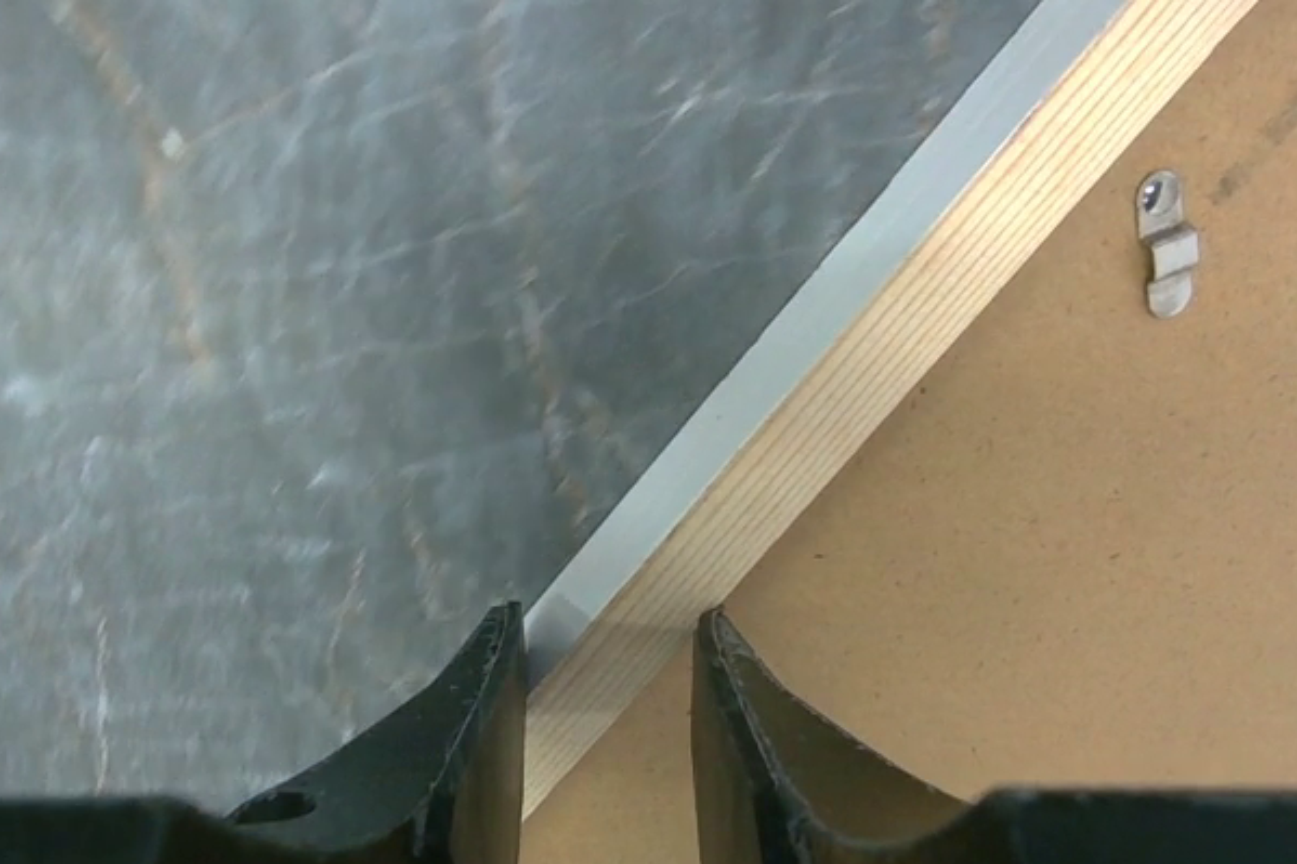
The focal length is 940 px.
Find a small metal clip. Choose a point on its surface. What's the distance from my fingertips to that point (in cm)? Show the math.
Where the fingertips would meet: pixel (611, 628), depth ~ 15.0 cm
Small metal clip: pixel (1163, 228), depth ~ 14.2 cm
Ahead = object depth - fingertip depth = 14.2 - 15.0 = -0.8 cm
Right of the fingertips ~ 8.5 cm
Down from the fingertips ~ -6.2 cm
Total distance = sqrt(ahead**2 + right**2 + down**2) = sqrt((-0.8)**2 + 8.5**2 + (-6.2)**2) = 10.6 cm
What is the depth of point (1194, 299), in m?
0.149
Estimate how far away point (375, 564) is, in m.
0.154
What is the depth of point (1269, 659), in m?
0.187
